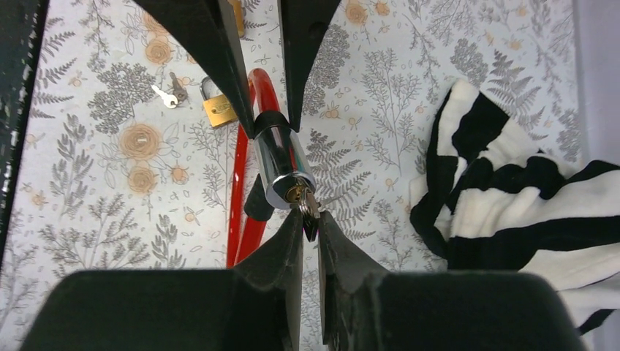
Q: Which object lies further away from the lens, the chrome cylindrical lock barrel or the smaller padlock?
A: the smaller padlock
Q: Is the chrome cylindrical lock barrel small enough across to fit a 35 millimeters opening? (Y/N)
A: Y
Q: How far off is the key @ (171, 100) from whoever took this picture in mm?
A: 351 millimeters
